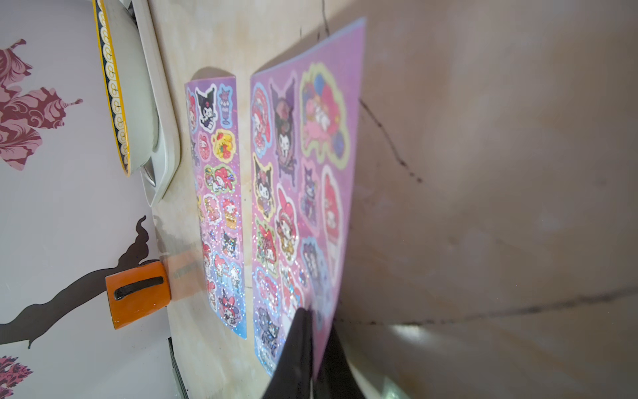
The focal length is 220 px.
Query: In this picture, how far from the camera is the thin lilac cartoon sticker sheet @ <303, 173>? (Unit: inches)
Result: 3.4 inches from the camera.
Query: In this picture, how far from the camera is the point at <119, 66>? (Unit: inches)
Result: 8.0 inches from the camera.
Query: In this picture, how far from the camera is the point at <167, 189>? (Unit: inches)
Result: 11.9 inches from the camera.
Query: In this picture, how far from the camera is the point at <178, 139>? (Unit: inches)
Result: 8.5 inches from the camera.
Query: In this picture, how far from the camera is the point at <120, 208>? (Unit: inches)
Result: 18.5 inches from the camera.
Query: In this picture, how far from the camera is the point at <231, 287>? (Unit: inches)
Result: 6.4 inches from the camera.
